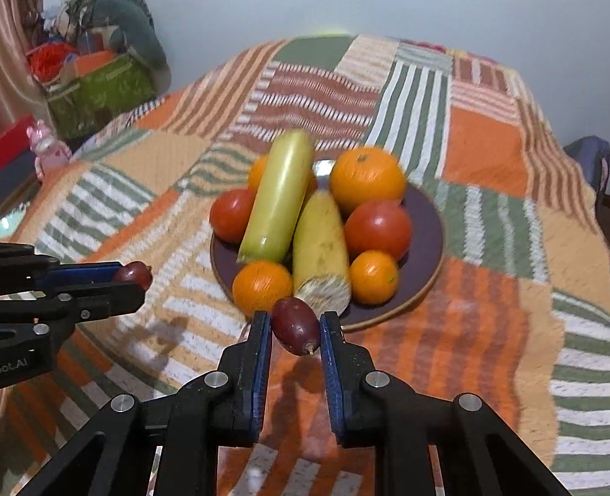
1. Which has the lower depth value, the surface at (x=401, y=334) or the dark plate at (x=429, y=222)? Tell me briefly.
The surface at (x=401, y=334), it seems.
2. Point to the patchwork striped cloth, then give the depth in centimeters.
(x=489, y=296), 19.7 cm
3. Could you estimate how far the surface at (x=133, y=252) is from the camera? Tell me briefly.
That's 26.7 cm.
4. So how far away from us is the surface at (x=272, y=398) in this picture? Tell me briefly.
Its depth is about 16.1 cm.
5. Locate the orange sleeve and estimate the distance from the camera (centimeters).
I can't tell, because I don't see any orange sleeve.
